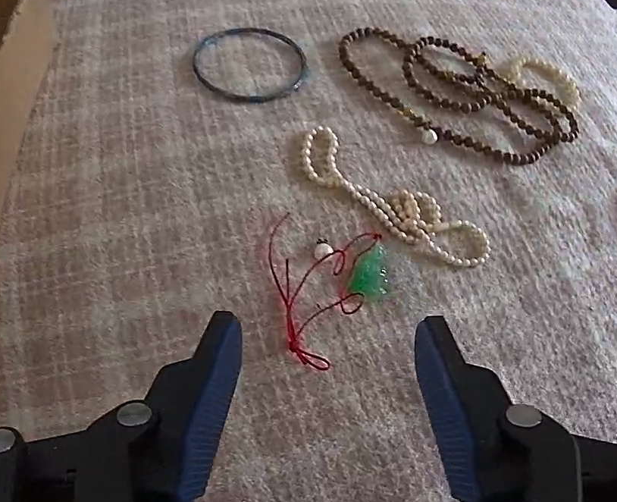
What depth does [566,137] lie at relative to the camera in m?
0.27

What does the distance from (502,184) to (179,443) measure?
0.23 metres

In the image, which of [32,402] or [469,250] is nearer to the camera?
[32,402]

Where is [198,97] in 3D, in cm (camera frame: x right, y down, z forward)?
(-6.3, -8.6, 24.9)

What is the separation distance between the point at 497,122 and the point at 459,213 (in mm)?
82

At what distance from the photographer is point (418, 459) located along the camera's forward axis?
0.18 metres

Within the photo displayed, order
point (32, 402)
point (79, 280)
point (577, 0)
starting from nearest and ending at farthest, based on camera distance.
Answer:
point (32, 402), point (79, 280), point (577, 0)

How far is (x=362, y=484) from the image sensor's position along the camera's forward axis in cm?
17.5

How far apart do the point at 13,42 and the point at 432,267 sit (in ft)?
0.77

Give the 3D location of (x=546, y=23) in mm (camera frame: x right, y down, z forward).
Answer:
(218, -203, 349)

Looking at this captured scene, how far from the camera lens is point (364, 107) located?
10.31 inches

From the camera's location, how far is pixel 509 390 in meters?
0.20

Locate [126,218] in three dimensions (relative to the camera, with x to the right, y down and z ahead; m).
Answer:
(-0.086, -0.014, 0.210)

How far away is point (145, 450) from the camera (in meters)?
0.07

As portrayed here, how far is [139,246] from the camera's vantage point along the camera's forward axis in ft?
0.67

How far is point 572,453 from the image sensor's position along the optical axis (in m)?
0.07

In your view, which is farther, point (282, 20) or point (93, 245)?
point (282, 20)

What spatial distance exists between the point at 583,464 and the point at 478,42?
32.5 cm

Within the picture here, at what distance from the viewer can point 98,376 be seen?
178 millimetres

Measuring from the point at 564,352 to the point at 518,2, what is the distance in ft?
1.06

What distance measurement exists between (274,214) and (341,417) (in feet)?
0.32

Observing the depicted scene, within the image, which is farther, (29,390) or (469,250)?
(469,250)

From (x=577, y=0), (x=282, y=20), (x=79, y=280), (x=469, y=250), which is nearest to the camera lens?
(x=79, y=280)
